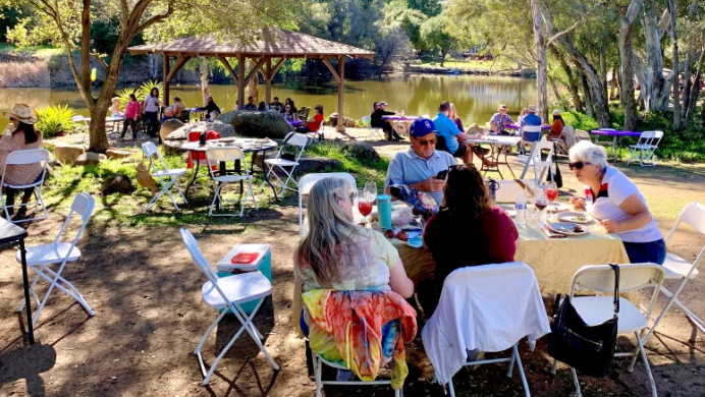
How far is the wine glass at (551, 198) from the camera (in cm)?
368.4
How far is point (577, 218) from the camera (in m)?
3.594
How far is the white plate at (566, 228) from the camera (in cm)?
334.0
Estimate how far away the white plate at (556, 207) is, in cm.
382.4
